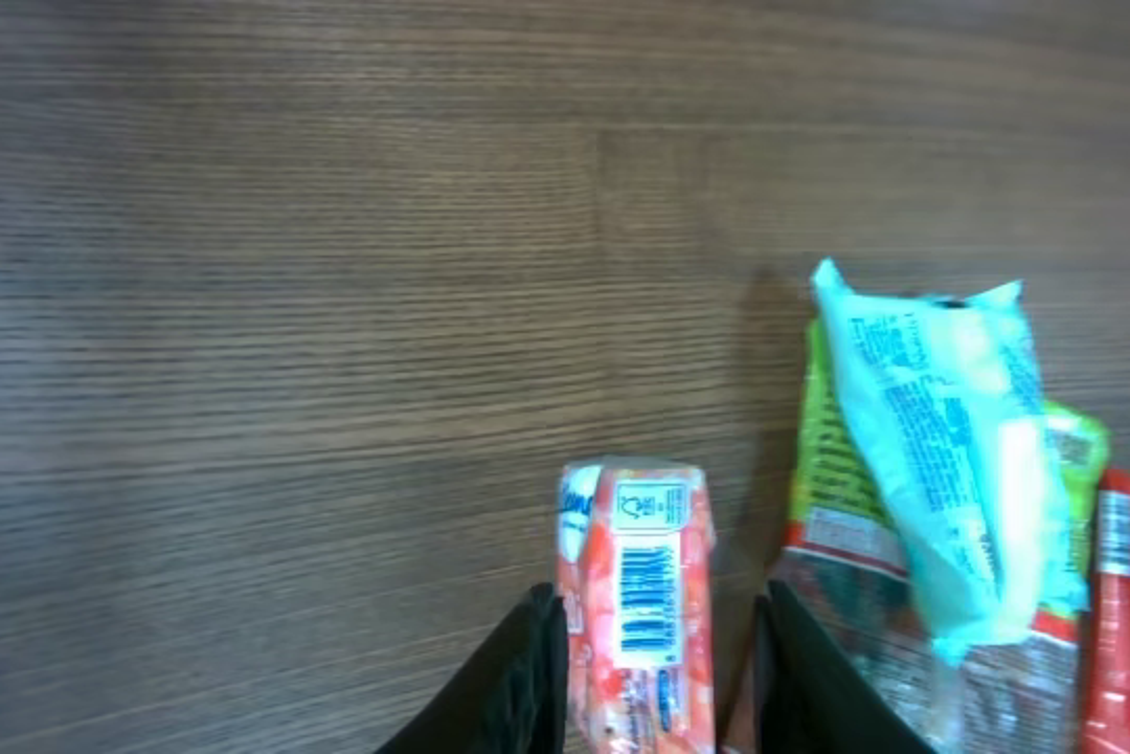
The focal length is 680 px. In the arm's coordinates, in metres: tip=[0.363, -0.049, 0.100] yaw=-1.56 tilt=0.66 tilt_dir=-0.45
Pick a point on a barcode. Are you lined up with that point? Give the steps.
Barcode: at (1116, 516)
Spot straight below the gripper: (536, 535)
Gap right in the image ≈ 0.233 m
Gap up in the image ≈ 0.001 m
Image right, in the arm's axes = (cos(yaw), sin(yaw)) = (cos(-1.56), sin(-1.56)) = (0.011, -1.000)
Image up, in the arm's axes = (-sin(yaw), cos(yaw)) = (1.000, 0.011)
Move = gap right × image right + gap up × image up = 0.233 × (0.011, -1.000) + 0.001 × (1.000, 0.011) = (0.004, -0.233) m
Target = tip + move = (0.363, -0.049) + (0.004, -0.233) = (0.367, -0.282) m
Length of the move = √(0.004² + (-0.233)²) = 0.233 m
Lined up (within 0.02 m)? 0.233 ≥ 0.02, so no
